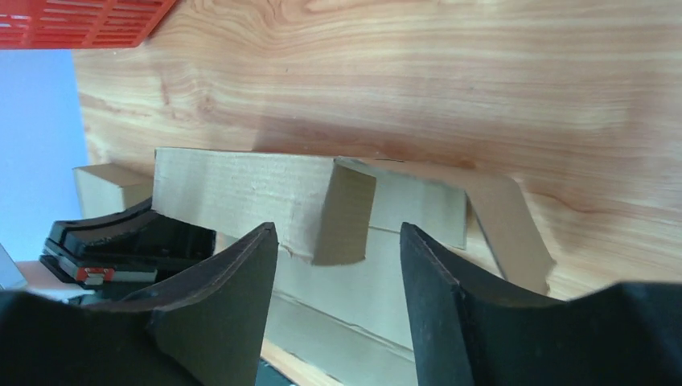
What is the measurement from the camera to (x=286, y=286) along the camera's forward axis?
336mm

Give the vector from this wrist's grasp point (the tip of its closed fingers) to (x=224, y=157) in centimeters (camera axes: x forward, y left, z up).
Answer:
(5.2, 6.0, 3.8)

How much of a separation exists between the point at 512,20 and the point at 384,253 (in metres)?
0.166

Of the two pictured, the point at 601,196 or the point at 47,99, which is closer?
the point at 601,196

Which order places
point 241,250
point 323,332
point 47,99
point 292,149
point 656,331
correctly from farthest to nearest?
point 47,99, point 323,332, point 292,149, point 241,250, point 656,331

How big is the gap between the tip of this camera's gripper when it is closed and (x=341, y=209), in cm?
1.7

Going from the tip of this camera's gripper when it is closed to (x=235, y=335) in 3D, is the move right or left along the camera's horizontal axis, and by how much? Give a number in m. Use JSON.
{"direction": "left", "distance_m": 0.022}

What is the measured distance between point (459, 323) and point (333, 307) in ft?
0.796

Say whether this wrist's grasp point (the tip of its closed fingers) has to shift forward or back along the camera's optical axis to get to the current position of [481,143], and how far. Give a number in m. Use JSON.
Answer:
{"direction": "forward", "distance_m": 0.049}

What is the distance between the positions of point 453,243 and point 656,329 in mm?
188

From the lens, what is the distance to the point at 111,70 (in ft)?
1.643

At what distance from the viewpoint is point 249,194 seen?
186 mm

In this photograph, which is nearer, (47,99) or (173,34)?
(173,34)

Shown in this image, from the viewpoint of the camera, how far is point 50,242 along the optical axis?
22.8cm

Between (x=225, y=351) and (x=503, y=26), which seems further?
(x=503, y=26)

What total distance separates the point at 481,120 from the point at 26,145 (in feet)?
2.466

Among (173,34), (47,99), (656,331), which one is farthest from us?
(47,99)

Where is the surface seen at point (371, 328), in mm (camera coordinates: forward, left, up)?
(278, -28, -111)

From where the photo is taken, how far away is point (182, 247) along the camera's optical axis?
0.268 meters

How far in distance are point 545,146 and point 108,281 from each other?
0.267 meters

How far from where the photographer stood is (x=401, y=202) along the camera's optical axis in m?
0.238

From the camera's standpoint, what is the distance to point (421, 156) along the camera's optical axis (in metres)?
0.223

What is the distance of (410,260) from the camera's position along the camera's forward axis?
121mm

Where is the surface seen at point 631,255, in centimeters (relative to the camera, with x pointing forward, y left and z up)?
(16.5, -14.2, -3.1)

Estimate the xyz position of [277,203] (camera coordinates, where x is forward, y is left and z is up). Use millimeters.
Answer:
(172, 30, -6)

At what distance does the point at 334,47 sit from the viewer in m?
0.249

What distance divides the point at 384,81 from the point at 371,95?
14mm
